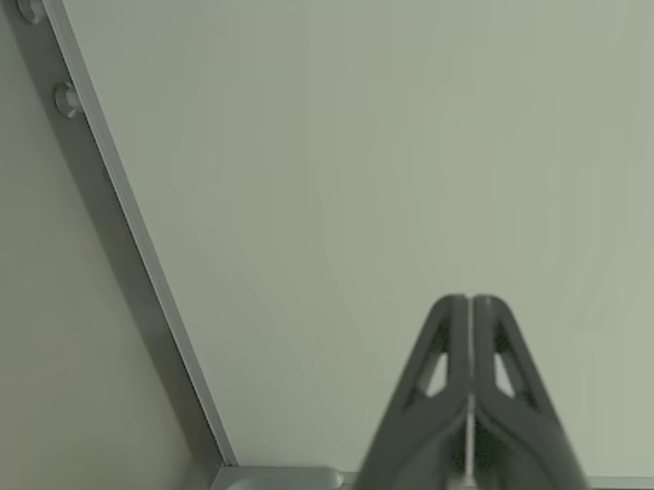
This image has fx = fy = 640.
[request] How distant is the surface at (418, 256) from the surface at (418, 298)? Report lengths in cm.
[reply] 5.7 centimeters
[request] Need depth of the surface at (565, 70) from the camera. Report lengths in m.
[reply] 0.558 meters
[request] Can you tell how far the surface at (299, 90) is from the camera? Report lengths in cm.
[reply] 64.4 centimeters
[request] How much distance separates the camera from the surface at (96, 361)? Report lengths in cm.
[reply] 81.6 centimeters
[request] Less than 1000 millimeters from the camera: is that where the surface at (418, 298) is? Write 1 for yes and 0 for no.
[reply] 1
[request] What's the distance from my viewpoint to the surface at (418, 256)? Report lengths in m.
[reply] 0.703 meters
